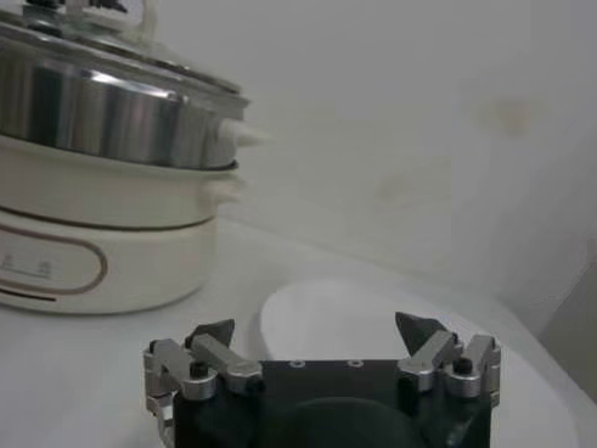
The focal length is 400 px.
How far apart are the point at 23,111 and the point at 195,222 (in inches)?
6.52

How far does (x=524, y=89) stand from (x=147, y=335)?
699 mm

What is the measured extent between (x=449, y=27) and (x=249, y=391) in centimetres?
71.3

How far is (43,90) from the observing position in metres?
0.288

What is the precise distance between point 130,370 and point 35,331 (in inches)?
3.53

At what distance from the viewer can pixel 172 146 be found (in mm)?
343

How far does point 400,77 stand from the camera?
2.299 feet

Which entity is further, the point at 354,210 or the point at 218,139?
the point at 354,210

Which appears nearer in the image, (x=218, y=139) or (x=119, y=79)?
(x=119, y=79)

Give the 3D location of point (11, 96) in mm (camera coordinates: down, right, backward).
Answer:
(-91, -207, -287)

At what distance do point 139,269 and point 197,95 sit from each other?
0.535 ft

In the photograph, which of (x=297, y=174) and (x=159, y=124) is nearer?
(x=159, y=124)

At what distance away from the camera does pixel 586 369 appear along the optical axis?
76.7 centimetres

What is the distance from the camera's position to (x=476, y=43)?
67.8 cm

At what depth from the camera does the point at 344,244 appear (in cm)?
76.8

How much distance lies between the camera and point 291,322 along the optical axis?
1.399 ft

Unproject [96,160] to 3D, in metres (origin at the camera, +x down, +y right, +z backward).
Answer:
(-0.049, -0.156, -0.308)

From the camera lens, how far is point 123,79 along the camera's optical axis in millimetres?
305

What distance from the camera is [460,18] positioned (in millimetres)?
673

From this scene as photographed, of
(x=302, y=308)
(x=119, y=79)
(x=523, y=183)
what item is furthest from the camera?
(x=523, y=183)

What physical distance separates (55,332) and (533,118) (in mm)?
759

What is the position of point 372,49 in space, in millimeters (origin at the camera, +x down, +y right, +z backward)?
(-301, 128, -696)

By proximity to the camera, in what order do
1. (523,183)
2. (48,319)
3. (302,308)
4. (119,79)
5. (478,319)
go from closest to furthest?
(119,79) < (48,319) < (302,308) < (478,319) < (523,183)
